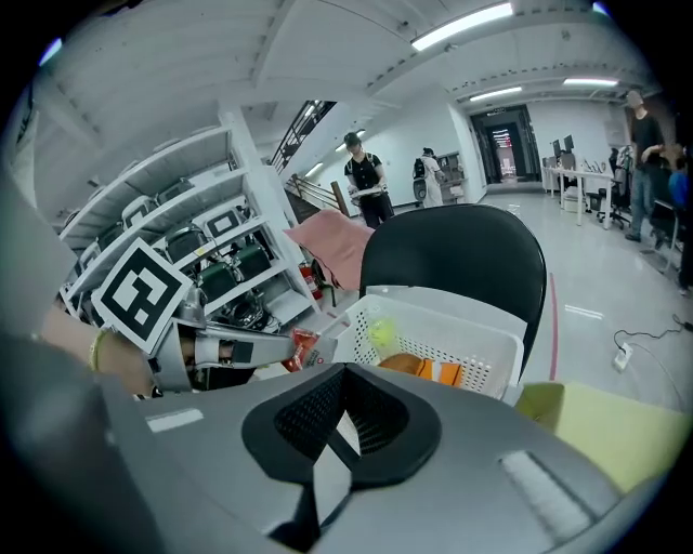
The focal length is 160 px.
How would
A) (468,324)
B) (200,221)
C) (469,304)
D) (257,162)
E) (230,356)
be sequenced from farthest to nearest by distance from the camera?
1. (257,162)
2. (200,221)
3. (469,304)
4. (468,324)
5. (230,356)

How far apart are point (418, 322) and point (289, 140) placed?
6.68 m

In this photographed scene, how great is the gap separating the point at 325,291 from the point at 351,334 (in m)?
1.58

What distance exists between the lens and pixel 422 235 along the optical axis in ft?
1.12

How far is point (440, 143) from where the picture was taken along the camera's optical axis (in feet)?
8.33

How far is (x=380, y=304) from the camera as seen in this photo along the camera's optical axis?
0.41 meters

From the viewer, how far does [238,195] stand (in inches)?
55.06

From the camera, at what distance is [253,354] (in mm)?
134

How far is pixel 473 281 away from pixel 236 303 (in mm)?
1726

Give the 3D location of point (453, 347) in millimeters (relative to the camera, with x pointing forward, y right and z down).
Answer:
(283, 212, 132)

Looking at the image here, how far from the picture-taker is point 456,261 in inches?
11.45

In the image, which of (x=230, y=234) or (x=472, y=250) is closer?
(x=472, y=250)

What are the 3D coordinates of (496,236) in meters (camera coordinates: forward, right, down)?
(0.223, 0.261, -0.080)

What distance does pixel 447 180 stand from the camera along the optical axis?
2847 millimetres

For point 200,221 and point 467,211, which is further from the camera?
point 200,221

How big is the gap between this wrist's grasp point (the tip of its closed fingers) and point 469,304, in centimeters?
29.9

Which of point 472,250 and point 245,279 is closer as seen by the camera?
point 472,250

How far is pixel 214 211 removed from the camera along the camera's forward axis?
99.6cm

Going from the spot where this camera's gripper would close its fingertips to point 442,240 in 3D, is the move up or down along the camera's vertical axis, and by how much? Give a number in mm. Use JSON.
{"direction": "up", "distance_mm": 139}

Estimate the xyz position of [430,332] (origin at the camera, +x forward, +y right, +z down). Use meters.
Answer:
(0.317, 0.175, 0.107)

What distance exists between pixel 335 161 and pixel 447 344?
6005 millimetres

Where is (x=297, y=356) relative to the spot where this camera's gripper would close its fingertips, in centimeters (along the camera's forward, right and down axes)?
(7.1, -5.1, 3.4)

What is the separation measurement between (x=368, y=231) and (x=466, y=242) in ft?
2.43

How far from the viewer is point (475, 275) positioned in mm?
263

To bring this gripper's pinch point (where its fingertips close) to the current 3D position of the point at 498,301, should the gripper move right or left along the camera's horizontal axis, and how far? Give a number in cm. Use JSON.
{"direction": "right", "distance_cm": 27.8}

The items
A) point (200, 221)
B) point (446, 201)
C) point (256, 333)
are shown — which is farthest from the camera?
point (446, 201)

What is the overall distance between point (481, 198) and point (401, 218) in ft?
15.81
